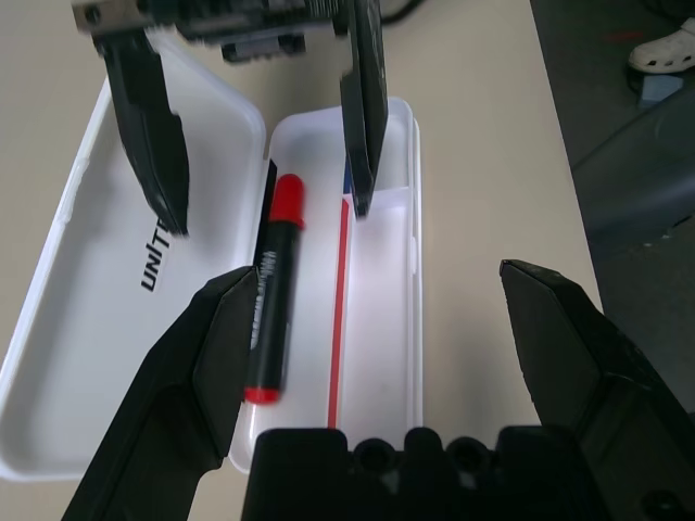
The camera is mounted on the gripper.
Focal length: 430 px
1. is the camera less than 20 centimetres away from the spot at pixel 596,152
No.
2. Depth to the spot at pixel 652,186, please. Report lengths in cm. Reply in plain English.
The spot at pixel 652,186 sits 33.5 centimetres from the camera.
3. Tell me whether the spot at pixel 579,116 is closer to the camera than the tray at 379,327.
No.
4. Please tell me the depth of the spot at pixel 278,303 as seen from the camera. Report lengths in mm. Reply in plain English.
The range from the camera to the spot at pixel 278,303 is 208 millimetres.
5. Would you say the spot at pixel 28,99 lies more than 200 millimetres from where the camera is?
Yes.
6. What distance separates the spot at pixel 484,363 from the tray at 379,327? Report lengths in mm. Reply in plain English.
distance from the spot at pixel 484,363 to the tray at 379,327 is roughly 49 millimetres
